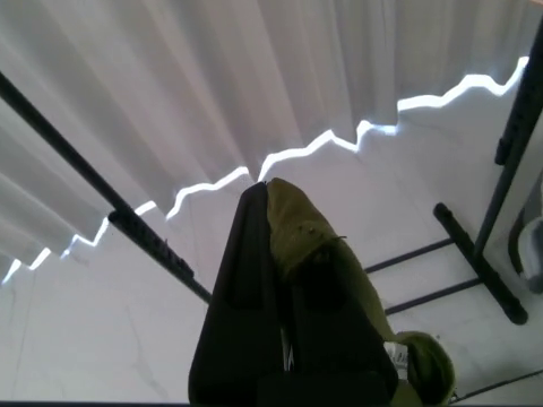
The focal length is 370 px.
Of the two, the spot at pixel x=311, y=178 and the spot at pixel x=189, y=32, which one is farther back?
The spot at pixel x=311, y=178
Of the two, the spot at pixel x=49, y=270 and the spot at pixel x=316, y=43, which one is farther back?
The spot at pixel x=49, y=270
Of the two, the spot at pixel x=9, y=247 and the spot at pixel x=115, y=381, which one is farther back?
The spot at pixel x=9, y=247
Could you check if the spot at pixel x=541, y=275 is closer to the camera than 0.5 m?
No
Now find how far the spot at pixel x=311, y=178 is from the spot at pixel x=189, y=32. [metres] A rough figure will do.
Approx. 0.7 m
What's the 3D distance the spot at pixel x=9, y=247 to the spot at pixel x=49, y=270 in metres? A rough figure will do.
Approx. 0.2 m
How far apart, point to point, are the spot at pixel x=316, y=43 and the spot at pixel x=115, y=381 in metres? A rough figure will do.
Approx. 1.3 m
